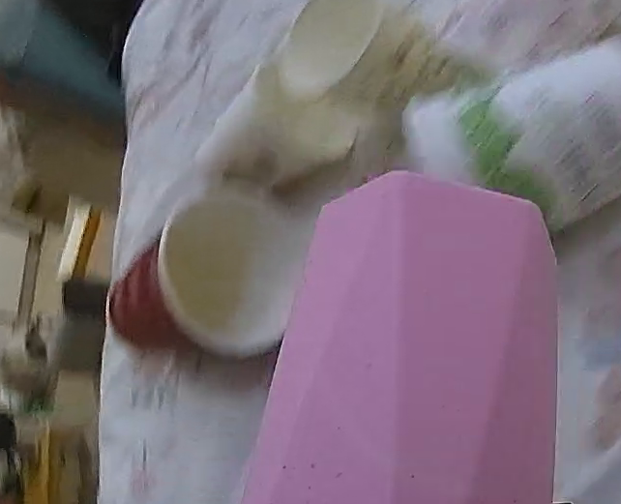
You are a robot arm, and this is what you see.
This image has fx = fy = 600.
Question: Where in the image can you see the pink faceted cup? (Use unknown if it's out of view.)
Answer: (399, 468)

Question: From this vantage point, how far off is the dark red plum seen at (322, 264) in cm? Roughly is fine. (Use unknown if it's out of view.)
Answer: unknown

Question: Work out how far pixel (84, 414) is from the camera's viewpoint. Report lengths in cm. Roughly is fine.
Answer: 171cm

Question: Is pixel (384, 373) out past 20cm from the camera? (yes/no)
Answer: no

